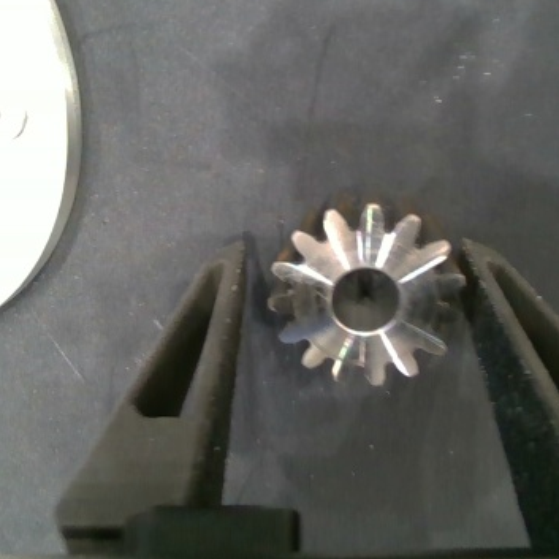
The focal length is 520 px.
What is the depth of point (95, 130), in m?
0.128
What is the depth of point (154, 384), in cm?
8.2
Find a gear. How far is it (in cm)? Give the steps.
Location: (369, 287)
Opposite edges: (273, 267), (435, 313)
Size in pixels = sqrt((435 - 273)**2 + (313 - 267)**2) = 168 px
True size ~ 3.6 cm
Depth = focal length * true size / size in pixels = 520 * 3.6 / 168 = 11.1 cm
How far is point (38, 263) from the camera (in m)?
0.138
